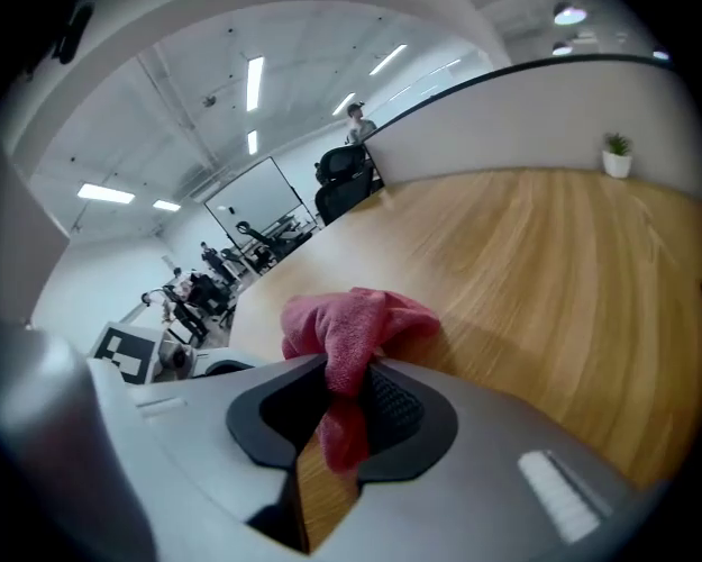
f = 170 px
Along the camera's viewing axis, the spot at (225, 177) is 364.6 centimetres out.
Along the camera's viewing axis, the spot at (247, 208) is 212.2 centimetres out.
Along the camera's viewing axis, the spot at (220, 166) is 340.8 centimetres out.
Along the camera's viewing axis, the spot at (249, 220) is 219.3 centimetres out.
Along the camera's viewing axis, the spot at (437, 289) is 18.6 centimetres out.
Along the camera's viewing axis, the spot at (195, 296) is 187.9 centimetres out.
